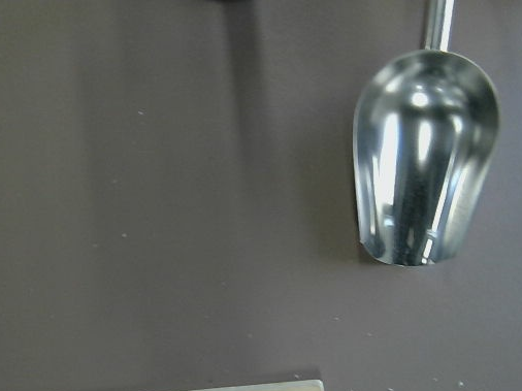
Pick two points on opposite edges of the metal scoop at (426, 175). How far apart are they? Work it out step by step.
Real span ≈ 16.6 cm
Edge pixels: (426, 21), (426, 263)
Span in the image = 263 - 21 = 242 px
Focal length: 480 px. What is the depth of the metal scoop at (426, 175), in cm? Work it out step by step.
Distance = focal length * real span / span in the image = 480 * 16.6 / 242 = 32.9 cm
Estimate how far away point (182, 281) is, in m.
0.37
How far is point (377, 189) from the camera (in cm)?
34.0
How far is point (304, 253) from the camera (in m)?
0.36
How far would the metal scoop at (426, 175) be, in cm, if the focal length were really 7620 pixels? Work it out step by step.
Distance = focal length * real span / span in the image = 7620 * 16.6 / 242 = 522.7 cm
